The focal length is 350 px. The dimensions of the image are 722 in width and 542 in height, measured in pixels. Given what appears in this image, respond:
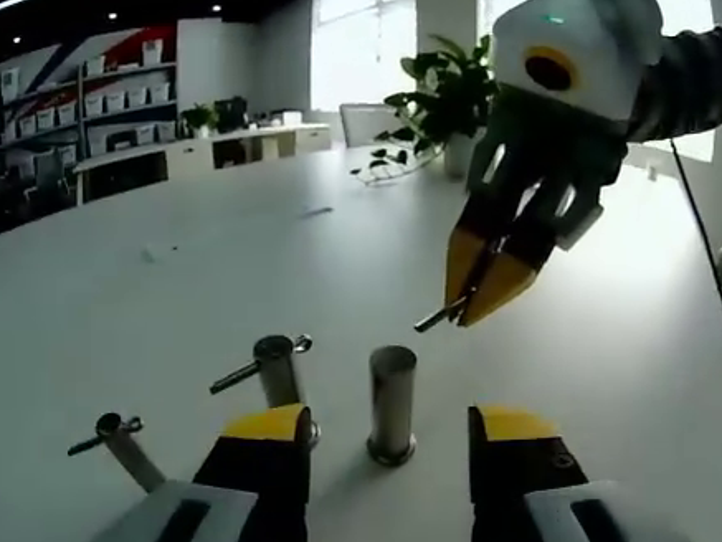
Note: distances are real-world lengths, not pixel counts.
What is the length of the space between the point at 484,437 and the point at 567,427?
0.392ft

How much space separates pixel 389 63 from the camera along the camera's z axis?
115.84 inches

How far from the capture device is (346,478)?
0.151 meters

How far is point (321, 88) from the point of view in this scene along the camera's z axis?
3.772 m

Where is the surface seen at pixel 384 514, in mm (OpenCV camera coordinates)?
(9, 112, 132)

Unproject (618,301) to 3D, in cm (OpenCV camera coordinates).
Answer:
(25.6, 3.4, 28.0)

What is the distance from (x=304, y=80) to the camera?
3.945 m

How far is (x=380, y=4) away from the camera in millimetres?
2749

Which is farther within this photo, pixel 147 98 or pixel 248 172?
pixel 147 98

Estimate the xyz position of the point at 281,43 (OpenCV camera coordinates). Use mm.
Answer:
(-1164, -3162, 4079)

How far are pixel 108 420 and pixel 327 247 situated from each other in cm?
33.0

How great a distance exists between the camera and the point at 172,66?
370.8cm

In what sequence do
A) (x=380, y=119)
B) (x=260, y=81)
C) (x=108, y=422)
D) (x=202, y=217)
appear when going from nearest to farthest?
(x=108, y=422) < (x=202, y=217) < (x=380, y=119) < (x=260, y=81)

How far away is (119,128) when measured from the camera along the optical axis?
346.0 centimetres

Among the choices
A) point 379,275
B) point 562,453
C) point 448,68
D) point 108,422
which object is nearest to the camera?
point 562,453

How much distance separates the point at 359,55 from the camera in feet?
10.414

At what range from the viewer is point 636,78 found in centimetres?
9.5

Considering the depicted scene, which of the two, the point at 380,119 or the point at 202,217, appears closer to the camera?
the point at 202,217

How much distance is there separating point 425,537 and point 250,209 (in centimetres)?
54.4

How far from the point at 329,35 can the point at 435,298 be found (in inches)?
164.31

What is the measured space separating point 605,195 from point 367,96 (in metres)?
3.078

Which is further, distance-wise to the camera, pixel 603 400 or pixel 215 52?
pixel 215 52

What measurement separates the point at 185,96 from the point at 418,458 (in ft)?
17.131
